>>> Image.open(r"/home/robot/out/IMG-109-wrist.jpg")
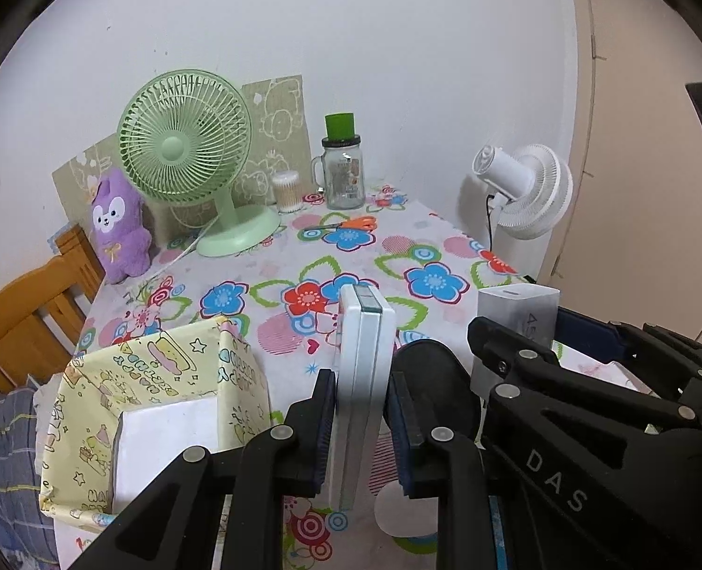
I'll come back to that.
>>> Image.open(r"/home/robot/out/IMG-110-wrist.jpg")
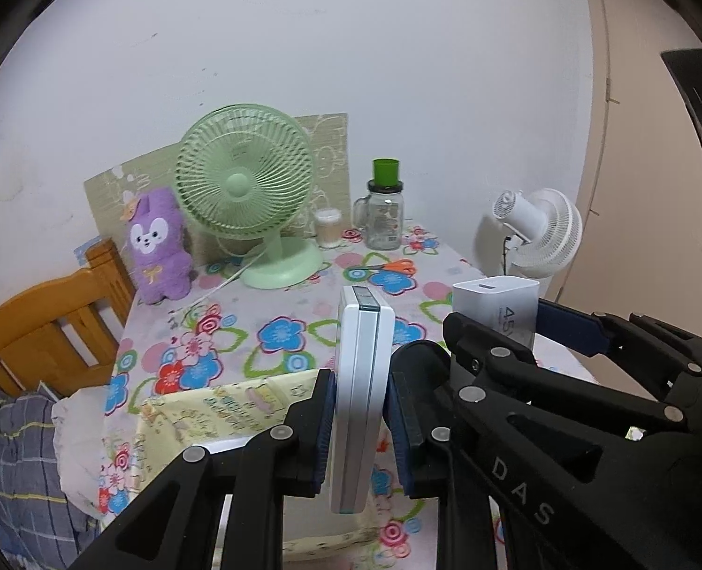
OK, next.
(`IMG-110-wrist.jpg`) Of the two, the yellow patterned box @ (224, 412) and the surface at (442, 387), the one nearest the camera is the surface at (442, 387).
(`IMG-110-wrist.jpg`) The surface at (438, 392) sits 11.8 centimetres from the camera.
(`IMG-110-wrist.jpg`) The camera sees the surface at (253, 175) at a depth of 35.7 centimetres.
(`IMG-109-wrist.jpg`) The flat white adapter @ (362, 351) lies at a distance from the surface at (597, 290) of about 134.3 centimetres.
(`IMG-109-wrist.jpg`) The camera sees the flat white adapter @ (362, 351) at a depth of 10.3 centimetres.
